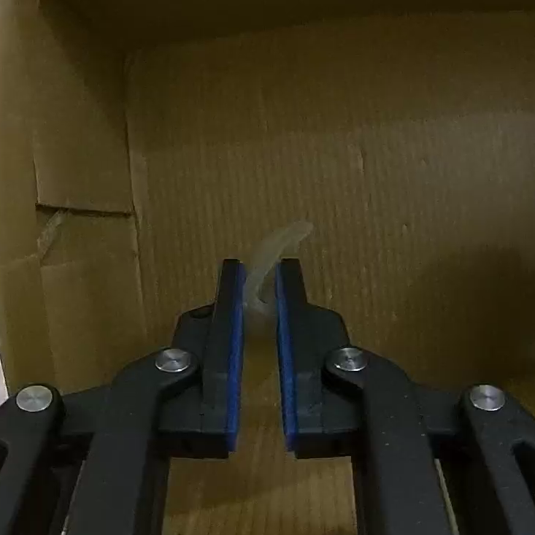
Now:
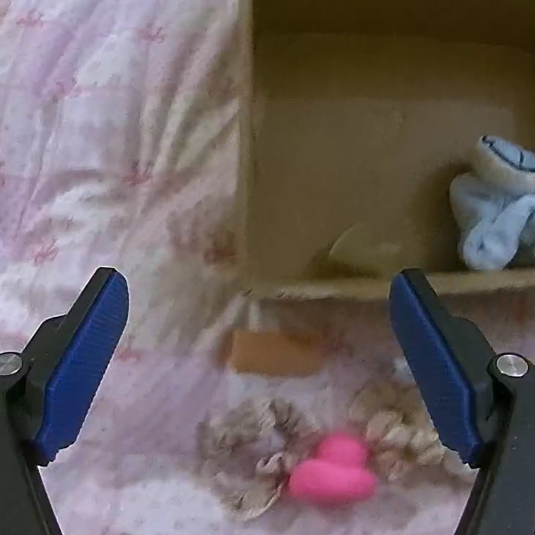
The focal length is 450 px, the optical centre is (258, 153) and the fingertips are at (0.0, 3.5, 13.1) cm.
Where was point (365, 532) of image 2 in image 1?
out of view
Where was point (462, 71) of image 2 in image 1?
[459, 60]
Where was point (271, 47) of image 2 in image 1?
[157, 68]
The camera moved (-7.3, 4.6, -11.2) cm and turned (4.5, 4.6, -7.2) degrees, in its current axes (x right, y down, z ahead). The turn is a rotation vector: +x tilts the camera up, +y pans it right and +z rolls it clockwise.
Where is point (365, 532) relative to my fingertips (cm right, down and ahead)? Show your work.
In image 1: out of view, so can't triangulate
Depth ≈ 17.6 cm
Right of the camera ≈ 5.9 cm
Down from the camera ≈ 20.8 cm
Offset = (right, down, depth) - fingertips = (5.9, 20.8, 17.6) - (0.0, 3.5, 13.1) = (5.9, 17.3, 4.5) cm
Between the fingers? no
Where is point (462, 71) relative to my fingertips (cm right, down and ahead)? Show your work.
In image 1: (459, 60)
Lens distortion: too large to triangulate
Depth ≈ 31.7 cm
Right of the camera ≈ 15.7 cm
Down from the camera ≈ -6.3 cm
Offset = (right, down, depth) - fingertips = (15.7, -6.3, 31.7) - (0.0, 3.5, 13.1) = (15.7, -9.8, 18.6) cm
Between the fingers? no
